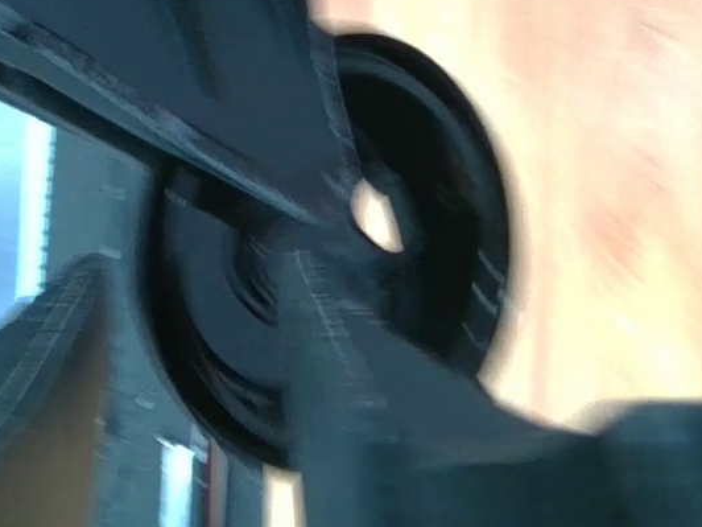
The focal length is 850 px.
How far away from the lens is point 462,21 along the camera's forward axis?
0.410 meters

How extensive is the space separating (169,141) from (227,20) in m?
0.023

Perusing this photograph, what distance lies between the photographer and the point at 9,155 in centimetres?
50.6

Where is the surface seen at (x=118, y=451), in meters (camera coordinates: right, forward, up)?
(-0.128, 0.463, -0.103)

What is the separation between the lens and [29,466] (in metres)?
0.083

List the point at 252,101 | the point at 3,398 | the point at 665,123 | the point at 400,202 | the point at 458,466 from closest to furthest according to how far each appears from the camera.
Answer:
the point at 458,466
the point at 3,398
the point at 252,101
the point at 400,202
the point at 665,123

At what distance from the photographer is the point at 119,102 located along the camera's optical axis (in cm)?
13.0

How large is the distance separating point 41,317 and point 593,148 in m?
0.318

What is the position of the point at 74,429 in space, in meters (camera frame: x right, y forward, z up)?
(-0.037, 0.112, -0.022)

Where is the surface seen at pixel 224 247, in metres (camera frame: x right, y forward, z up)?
(-0.024, 0.160, 0.003)

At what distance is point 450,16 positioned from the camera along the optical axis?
1.354ft

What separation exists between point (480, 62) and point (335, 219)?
0.856 feet

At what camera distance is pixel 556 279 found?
1.280 ft

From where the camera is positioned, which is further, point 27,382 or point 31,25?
point 31,25

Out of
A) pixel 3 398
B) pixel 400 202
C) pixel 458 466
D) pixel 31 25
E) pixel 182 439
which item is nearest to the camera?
pixel 458 466

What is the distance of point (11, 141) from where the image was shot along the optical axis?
1.662 feet

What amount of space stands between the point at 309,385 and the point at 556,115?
0.309 m

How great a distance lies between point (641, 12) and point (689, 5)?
1.8 cm

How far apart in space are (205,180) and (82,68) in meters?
0.037

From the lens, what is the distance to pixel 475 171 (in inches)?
7.10

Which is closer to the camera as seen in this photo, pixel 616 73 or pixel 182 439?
pixel 616 73

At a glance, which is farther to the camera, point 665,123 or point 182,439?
point 182,439

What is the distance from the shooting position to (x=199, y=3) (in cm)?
13.6
